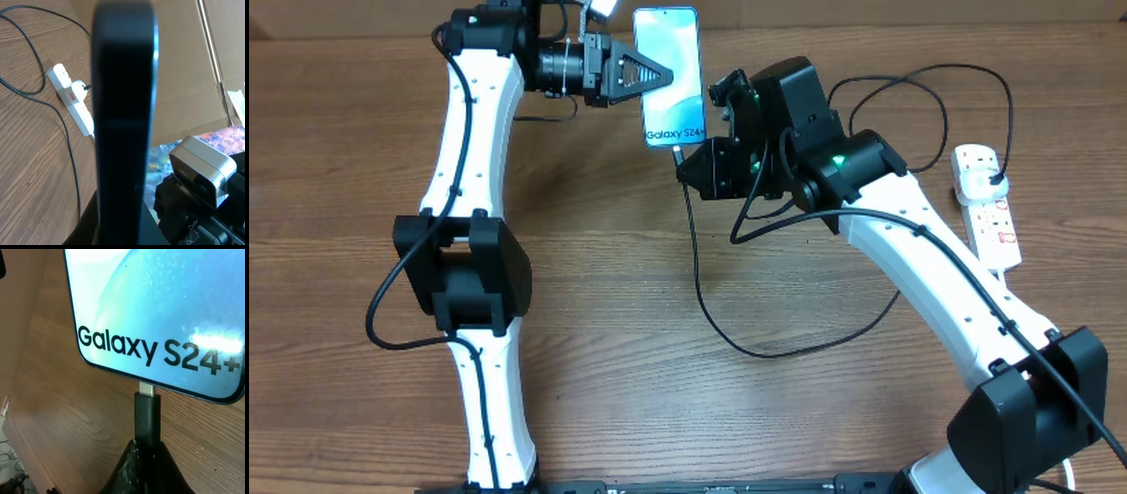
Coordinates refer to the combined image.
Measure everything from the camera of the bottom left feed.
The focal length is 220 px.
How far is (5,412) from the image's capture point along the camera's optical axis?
85.6 cm

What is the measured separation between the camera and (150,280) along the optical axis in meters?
0.068

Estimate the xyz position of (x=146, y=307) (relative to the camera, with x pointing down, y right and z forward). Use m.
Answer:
(-0.021, 0.008, 0.072)

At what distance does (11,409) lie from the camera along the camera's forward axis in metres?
0.825

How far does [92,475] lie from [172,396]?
0.253 m

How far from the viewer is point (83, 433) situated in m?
0.502

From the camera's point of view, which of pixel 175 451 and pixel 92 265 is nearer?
pixel 92 265

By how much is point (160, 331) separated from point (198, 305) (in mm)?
15

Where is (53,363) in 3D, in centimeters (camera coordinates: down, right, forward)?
(-2.4, -18.8, 64.4)

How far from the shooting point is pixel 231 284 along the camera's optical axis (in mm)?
54

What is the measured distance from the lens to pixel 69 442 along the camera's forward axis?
0.536 metres

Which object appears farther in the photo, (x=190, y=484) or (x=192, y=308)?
(x=190, y=484)

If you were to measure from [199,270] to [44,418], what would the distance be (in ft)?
2.118

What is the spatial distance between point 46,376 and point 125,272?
0.627 meters

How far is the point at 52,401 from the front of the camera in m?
0.617

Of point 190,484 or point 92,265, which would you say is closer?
point 92,265

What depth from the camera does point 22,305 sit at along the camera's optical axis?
76.6 centimetres
